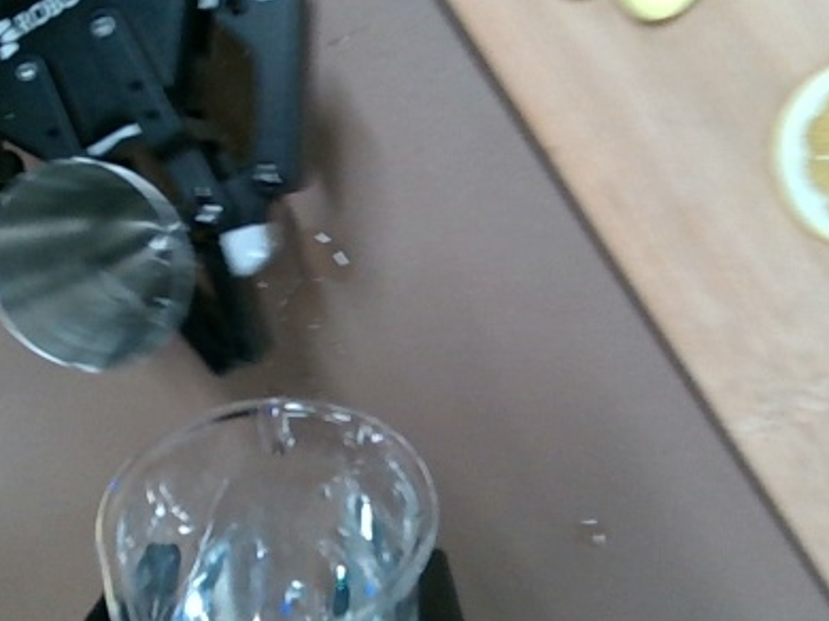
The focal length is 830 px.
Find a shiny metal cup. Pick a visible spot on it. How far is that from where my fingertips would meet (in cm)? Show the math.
Where the fingertips would meet: at (293, 592), depth ~ 16.4 cm
Shiny metal cup: at (90, 258), depth ~ 20.1 cm
Ahead = object depth - fingertip depth = 20.1 - 16.4 = 3.7 cm
Right of the fingertips ~ -5.2 cm
Down from the fingertips ~ -6.8 cm
Total distance = sqrt(ahead**2 + right**2 + down**2) = sqrt(3.7**2 + (-5.2)**2 + (-6.8)**2) = 9.3 cm
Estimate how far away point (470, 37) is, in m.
0.276
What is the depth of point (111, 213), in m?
0.199
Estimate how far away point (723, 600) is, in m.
0.282
